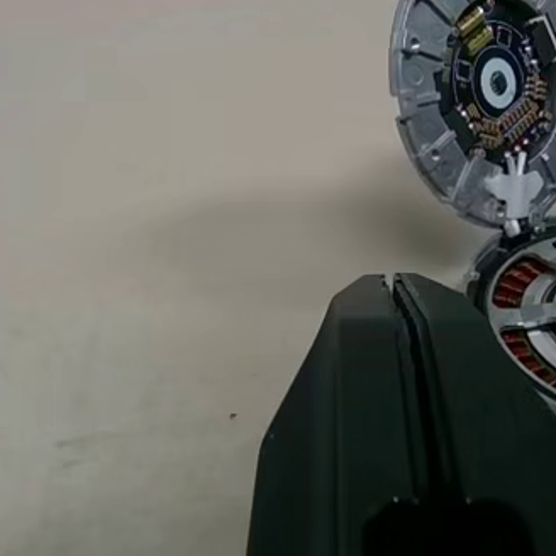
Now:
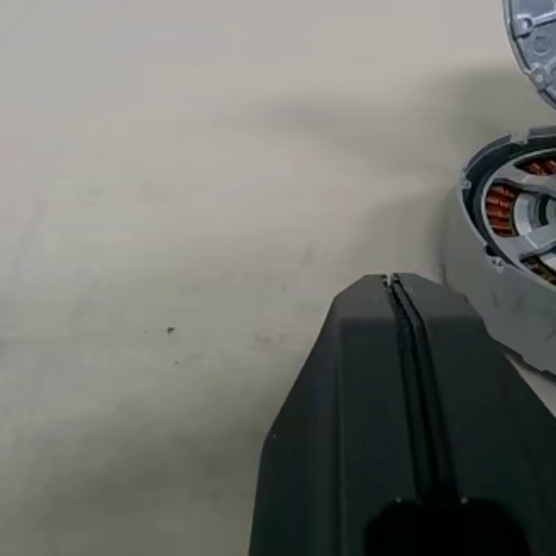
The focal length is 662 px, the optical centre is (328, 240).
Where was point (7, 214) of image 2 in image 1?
[73, 315]
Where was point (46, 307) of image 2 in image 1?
[117, 402]
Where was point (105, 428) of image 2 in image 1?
[183, 514]
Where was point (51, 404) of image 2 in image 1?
[132, 495]
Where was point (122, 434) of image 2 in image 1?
[199, 520]
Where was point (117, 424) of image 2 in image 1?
[194, 510]
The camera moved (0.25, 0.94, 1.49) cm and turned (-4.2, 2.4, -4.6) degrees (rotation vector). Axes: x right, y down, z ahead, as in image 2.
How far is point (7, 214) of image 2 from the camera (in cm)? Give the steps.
Match in image 1: (73, 315)
Lens distortion: small
Without the rotation = (73, 315) rotated by (4.2, -2.4, 4.6) degrees = (39, 245)
Parallax in x = 39 − 7 = 32 px
Pixels from centre = 39 − 328 = -289 px
Depth = (focal length × move right − pixels from centre × move ahead) ÷ parallax = (662 × 0.25 − (-289) × 1.49) ÷ 32 = (165.5 − (-430.61)) ÷ 32 = 596.11 ÷ 32 = 18.6 cm
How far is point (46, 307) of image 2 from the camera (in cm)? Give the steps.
Match in image 1: (117, 402)
Lens distortion: small
Without the rotation = (117, 402) rotated by (4.2, -2.4, 4.6) degrees = (79, 335)
Parallax in x = 79 − 46 = 33 px
Pixels from centre = 79 − 328 = -249 px
Depth = (focal length × move right − pixels from centre × move ahead) ÷ parallax = (662 × 0.25 − (-249) × 1.49) ÷ 33 = (165.5 − (-371.01)) ÷ 33 = 536.51 ÷ 33 = 16.3 cm
